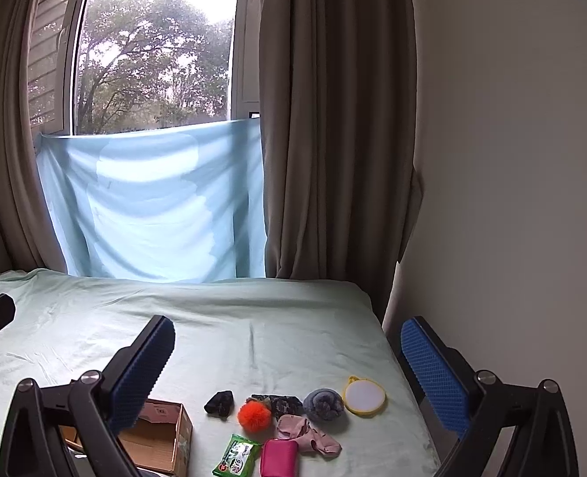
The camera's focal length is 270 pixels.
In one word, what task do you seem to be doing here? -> Tidying
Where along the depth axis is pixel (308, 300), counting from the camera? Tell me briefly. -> I'd estimate 91.3 cm.
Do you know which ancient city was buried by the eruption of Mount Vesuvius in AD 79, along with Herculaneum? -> Pompeii
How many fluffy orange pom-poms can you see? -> One
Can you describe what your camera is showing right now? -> Two gripper fingers frame a pale green bed with a box and various small items on it, in front of a curtained window partly covered by a light blue cloth.
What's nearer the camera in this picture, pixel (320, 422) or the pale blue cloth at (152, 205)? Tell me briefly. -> I'd say pixel (320, 422).
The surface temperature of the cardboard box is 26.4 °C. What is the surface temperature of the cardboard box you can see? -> 26.4 °C
